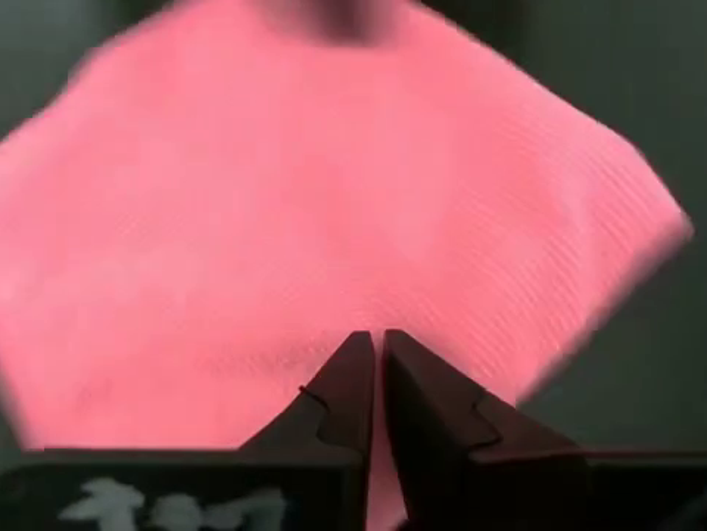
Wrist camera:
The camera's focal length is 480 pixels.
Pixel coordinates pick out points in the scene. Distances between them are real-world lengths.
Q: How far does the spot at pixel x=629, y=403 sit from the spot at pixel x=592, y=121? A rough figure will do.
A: 8 centimetres
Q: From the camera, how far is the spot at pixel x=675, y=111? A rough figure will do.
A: 15 centimetres
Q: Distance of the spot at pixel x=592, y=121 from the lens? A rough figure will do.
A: 14 centimetres
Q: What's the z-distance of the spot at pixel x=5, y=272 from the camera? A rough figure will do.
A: 13 centimetres
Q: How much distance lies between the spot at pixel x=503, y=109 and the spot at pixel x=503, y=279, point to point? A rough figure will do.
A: 5 centimetres
